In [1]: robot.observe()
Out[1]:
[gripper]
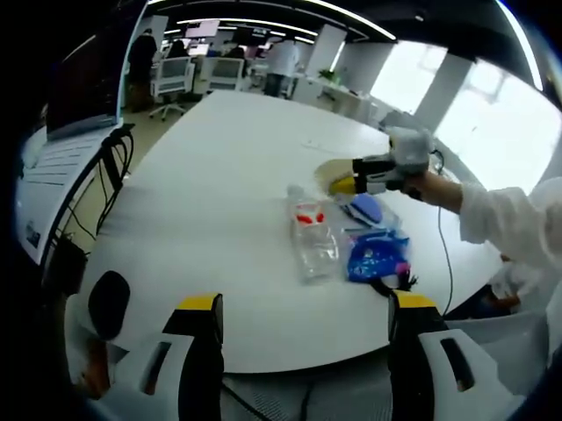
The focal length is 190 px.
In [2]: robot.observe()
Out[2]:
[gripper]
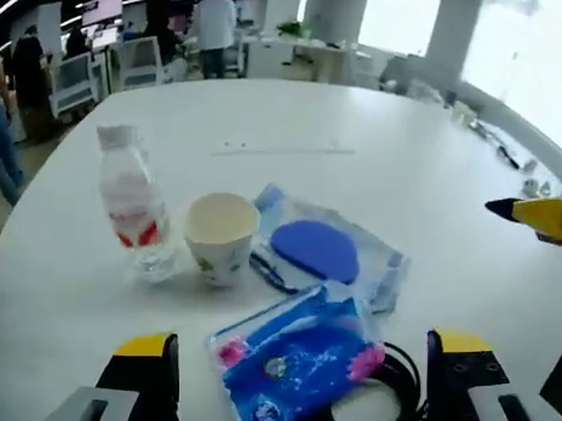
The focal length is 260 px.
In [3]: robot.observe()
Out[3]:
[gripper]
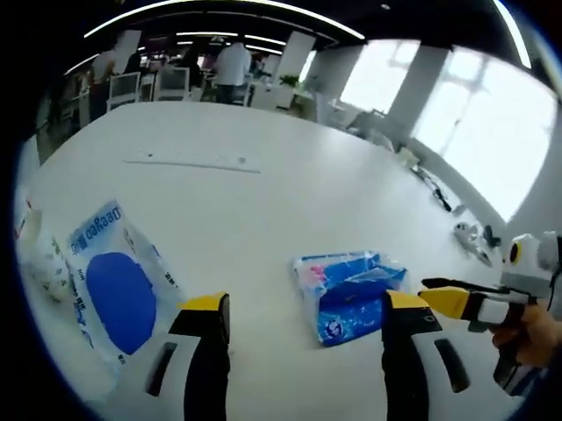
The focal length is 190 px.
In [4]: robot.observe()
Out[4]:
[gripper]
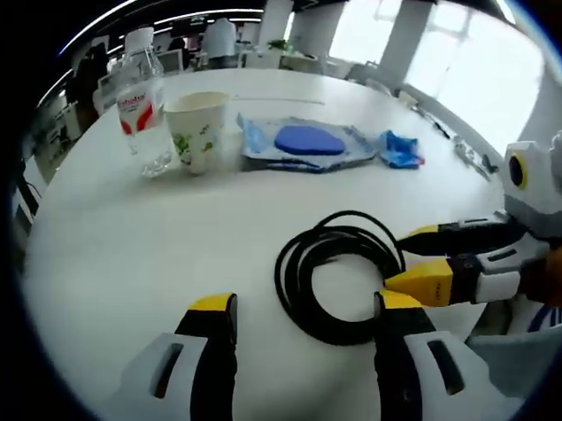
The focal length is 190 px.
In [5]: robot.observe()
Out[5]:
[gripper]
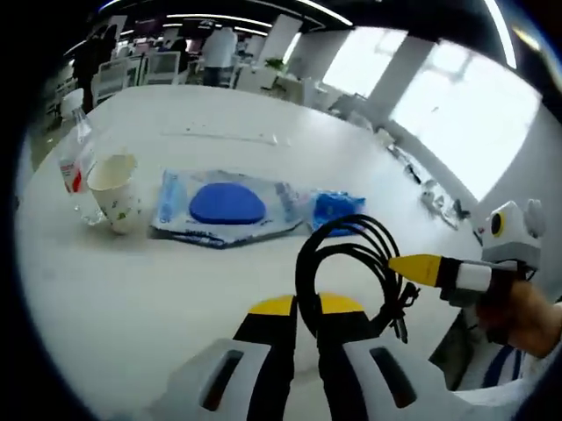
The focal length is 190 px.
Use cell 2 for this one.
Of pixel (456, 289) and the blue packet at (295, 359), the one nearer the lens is the blue packet at (295, 359).
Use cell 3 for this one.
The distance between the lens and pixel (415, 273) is 26.8cm.
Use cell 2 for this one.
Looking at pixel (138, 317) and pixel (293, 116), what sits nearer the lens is pixel (138, 317).
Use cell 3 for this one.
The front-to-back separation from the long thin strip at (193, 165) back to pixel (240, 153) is 8.3cm.
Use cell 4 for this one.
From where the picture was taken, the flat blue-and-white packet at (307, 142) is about 25.1cm away.
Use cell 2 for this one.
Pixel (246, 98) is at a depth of 72.8cm.
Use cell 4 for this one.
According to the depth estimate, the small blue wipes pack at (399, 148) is 30.1cm from the camera.
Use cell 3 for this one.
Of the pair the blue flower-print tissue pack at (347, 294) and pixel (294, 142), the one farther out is pixel (294, 142).
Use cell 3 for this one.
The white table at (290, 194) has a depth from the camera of 31.4cm.
